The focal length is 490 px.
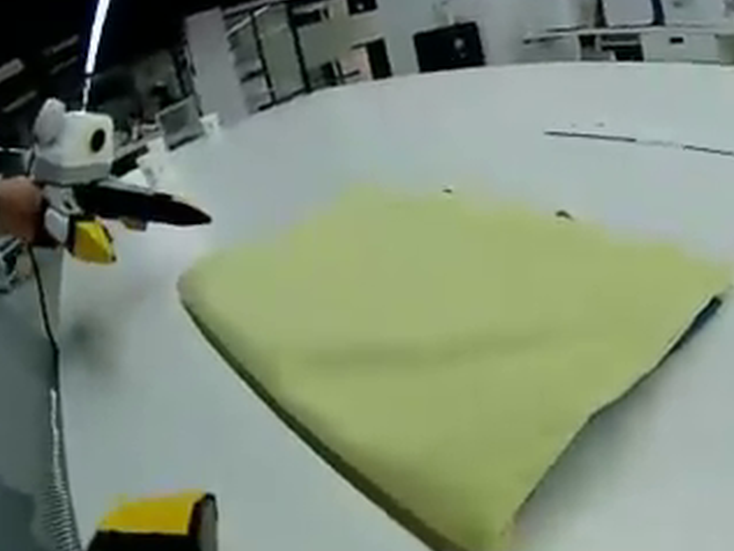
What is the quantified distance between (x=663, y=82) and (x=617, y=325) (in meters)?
0.714

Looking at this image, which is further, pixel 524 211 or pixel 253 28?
pixel 253 28

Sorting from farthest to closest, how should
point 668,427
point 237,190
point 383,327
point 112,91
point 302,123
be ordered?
point 112,91 → point 302,123 → point 237,190 → point 383,327 → point 668,427

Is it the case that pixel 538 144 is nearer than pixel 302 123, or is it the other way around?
pixel 538 144

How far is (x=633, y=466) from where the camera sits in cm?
14.7

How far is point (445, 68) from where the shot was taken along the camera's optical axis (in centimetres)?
268.9

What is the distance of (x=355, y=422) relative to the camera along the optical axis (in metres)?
0.209

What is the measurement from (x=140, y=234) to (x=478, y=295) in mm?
584

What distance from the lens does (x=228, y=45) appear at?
18.601 feet

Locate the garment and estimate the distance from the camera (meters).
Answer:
(450, 325), 0.247 meters

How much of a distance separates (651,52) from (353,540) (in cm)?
242.5

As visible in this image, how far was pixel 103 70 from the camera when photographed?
16.627 feet

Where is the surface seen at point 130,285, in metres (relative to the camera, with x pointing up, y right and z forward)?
(-0.011, -0.261, 0.491)

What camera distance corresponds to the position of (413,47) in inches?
117.38

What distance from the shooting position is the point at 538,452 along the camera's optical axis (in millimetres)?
160

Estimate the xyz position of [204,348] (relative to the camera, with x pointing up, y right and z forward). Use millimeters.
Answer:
(-48, -113, 322)

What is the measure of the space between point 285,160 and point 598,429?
71.1 centimetres

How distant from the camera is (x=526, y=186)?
15.92 inches
